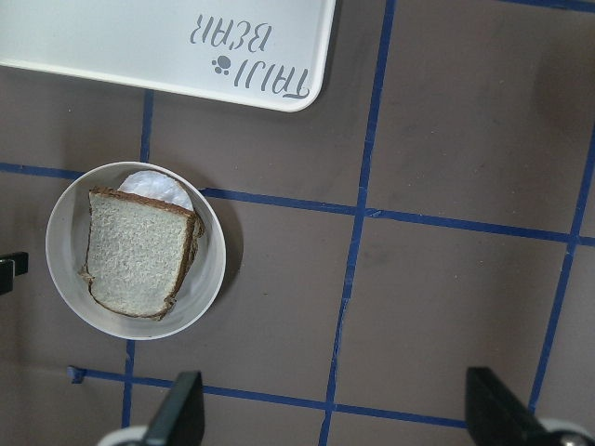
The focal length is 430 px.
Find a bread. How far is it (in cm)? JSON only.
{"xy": [141, 248], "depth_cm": 46.9}
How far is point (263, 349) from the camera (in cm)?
51.4
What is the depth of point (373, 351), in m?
0.509
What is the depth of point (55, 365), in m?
0.527
